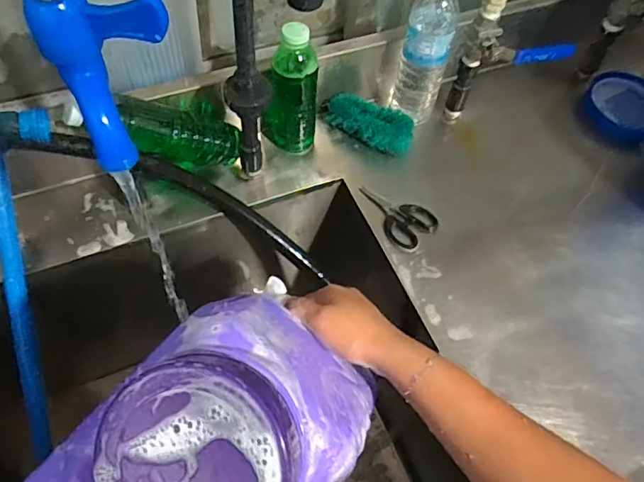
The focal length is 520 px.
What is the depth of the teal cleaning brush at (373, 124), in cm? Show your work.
Opposite edges: (320, 108), (413, 139)
Physical size across the line of sight: about 13.7 cm
Size in the image = sqrt((413 - 320)^2 + (139 - 108)^2) = 98 px
Distance from the camera = focal length * physical size / size in the image = 520 * 13.7 / 98 = 72.7 cm
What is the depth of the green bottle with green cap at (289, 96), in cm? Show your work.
Opposite edges: (300, 22), (285, 151)
Physical size across the line of sight: about 16.2 cm
Size in the image = sqrt((300 - 285)^2 + (151 - 22)^2) = 130 px
Distance from the camera = focal length * physical size / size in the image = 520 * 16.2 / 130 = 64.8 cm
